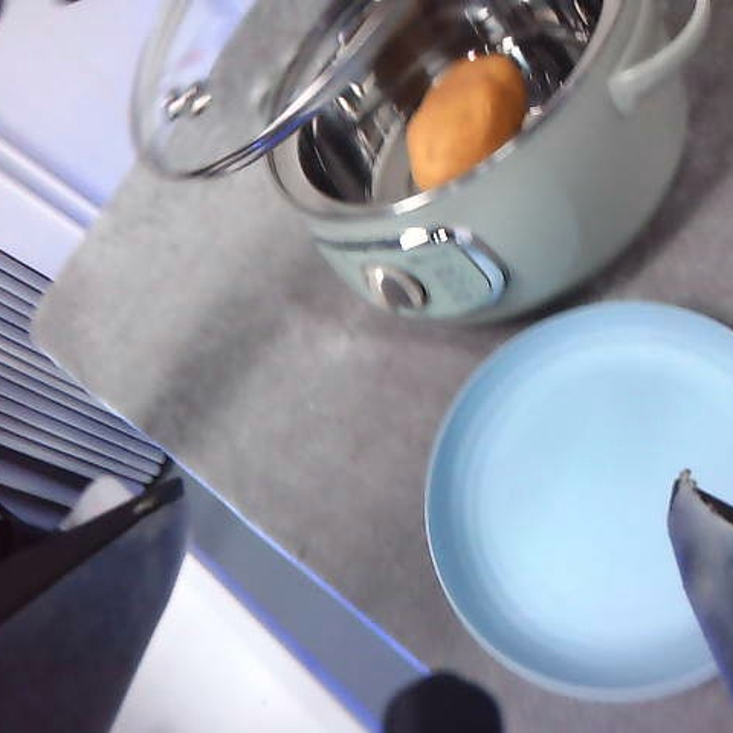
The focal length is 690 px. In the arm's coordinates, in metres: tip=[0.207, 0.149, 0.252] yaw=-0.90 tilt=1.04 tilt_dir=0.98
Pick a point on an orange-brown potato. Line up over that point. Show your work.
Orange-brown potato: pixel (466, 121)
Spot straight below the gripper: (665, 687)
Error right in the picture ≈ -0.044 m
Error up in the picture ≈ 0.293 m
Picture right, in the arm's axes = (cos(yaw), sin(yaw)) = (cos(-0.90), sin(-0.90)) = (0.622, -0.783)
Picture up, in the arm's axes = (-sin(yaw), cos(yaw)) = (0.783, 0.622)
Move = error right * picture right + error up * picture up = -0.044 * (0.622, -0.783) + 0.293 * (0.783, 0.622) = (0.202, 0.217) m
Target = tip + move = (0.207, 0.149) + (0.202, 0.217) = (0.409, 0.366) m
Length of the move = sqrt(0.202^2 + 0.217^2) = 0.296 m
Lined up before moving (within 0.02 m)? 0.296 >= 0.02, so no
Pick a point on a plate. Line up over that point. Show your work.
Plate: pixel (628, 489)
Spot straight below the gripper: (665, 687)
Error right in the picture ≈ -0.003 m
Error up in the picture ≈ 0.096 m
Picture right, in the arm's axes = (cos(yaw), sin(yaw)) = (cos(-0.90), sin(-0.90)) = (0.622, -0.783)
Picture up, in the arm's axes = (-sin(yaw), cos(yaw)) = (0.783, 0.622)
Move = error right * picture right + error up * picture up = -0.003 * (0.622, -0.783) + 0.096 * (0.783, 0.622) = (0.073, 0.062) m
Target = tip + move = (0.207, 0.149) + (0.073, 0.062) = (0.280, 0.211) m
Length of the move = sqrt(0.073^2 + 0.062^2) = 0.096 m
Lined up before moving (within 0.02 m)? 0.096 >= 0.02, so no
